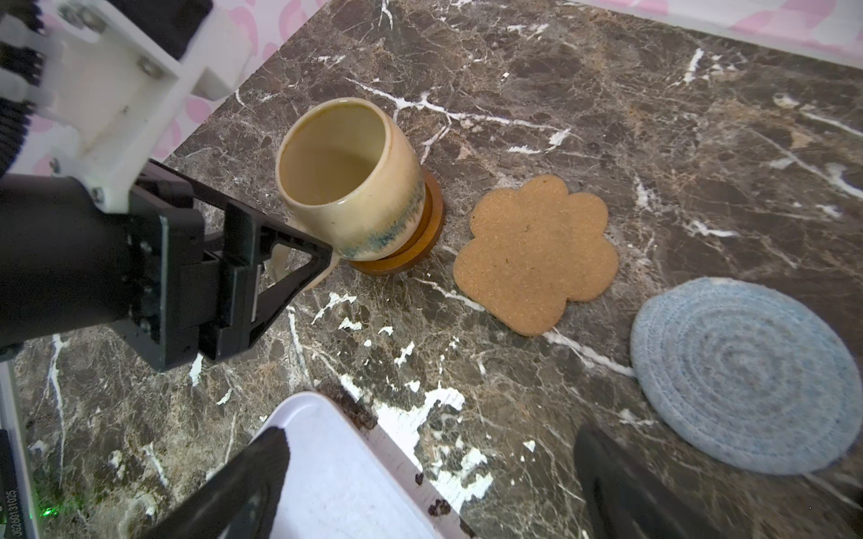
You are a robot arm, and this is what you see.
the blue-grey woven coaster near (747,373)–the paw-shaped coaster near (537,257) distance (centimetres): 13.6
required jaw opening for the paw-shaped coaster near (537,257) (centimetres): 11.4
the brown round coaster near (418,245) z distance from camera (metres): 0.258
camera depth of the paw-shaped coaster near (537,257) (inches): 9.3
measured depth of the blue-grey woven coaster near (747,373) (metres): 0.179
